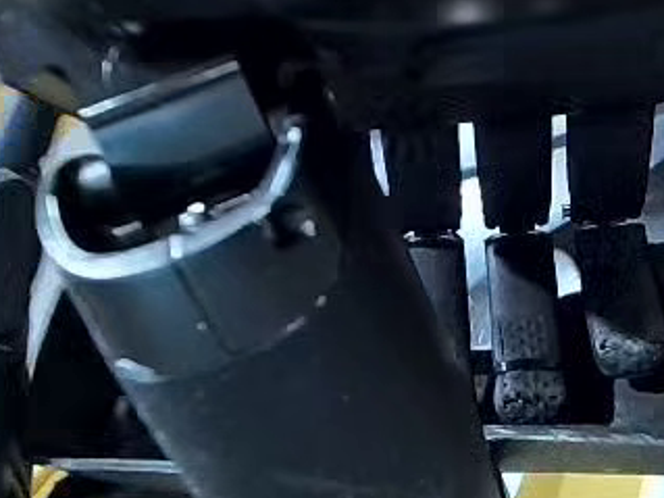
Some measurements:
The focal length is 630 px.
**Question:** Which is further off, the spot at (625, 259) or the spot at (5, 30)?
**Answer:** The spot at (625, 259)

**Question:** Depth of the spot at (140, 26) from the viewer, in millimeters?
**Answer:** 63 mm

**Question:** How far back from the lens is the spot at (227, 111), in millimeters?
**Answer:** 64 mm

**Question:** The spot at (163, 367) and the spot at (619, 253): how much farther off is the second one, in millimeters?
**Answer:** 46 mm

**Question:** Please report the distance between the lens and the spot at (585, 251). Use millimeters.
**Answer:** 117 mm

